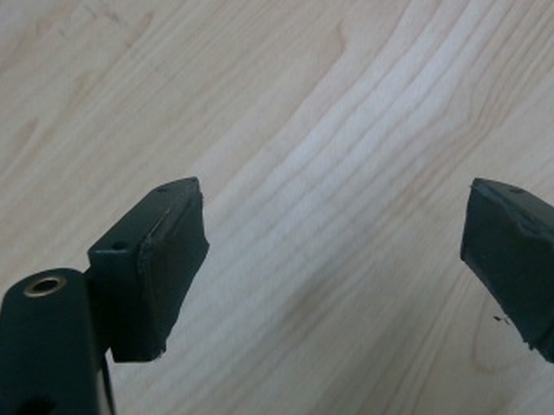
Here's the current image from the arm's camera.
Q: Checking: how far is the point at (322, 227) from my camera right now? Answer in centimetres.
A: about 14.0 cm
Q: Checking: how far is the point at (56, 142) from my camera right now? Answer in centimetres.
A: about 19.6 cm
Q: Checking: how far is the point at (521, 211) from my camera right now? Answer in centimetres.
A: about 7.7 cm
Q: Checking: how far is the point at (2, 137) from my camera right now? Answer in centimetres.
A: about 21.0 cm
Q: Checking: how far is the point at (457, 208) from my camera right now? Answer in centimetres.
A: about 12.8 cm
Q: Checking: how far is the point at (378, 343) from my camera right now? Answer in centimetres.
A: about 12.1 cm
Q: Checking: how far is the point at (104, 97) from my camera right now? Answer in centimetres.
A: about 19.7 cm
